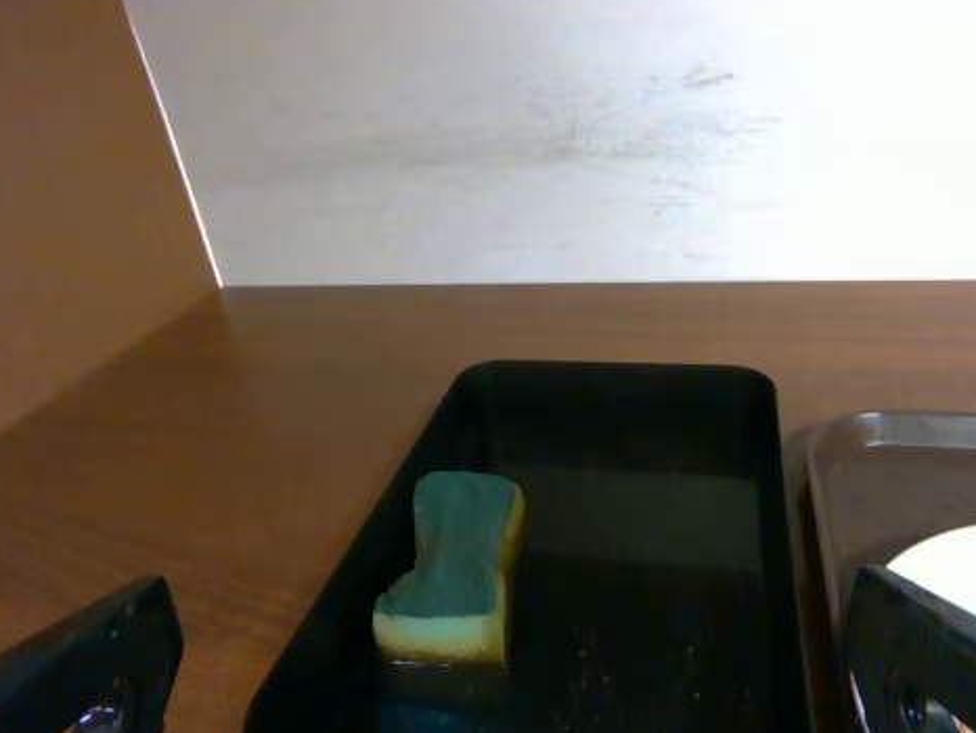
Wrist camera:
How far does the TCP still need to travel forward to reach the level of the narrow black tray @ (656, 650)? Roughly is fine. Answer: The forward distance from the fingertips along the gripper's pointing direction to the narrow black tray @ (656, 650) is 0.13 metres.
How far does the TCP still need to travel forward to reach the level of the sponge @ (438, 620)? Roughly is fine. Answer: The forward distance from the fingertips along the gripper's pointing direction to the sponge @ (438, 620) is 0.13 metres.
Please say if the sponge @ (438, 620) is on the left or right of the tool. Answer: Compared with the jaws, the sponge @ (438, 620) is off to the left.
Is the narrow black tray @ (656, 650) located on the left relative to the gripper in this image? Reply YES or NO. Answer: NO.
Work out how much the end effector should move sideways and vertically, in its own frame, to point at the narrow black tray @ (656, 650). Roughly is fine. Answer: To center the narrow black tray @ (656, 650) on the tool axis, the gripper moves 0.06 metres right and 0.16 metres down.
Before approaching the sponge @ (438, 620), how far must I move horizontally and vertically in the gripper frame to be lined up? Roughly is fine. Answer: The in-plane displacement from the gripper axis to the sponge @ (438, 620) amounts to 0.03 metres left and 0.14 metres down.
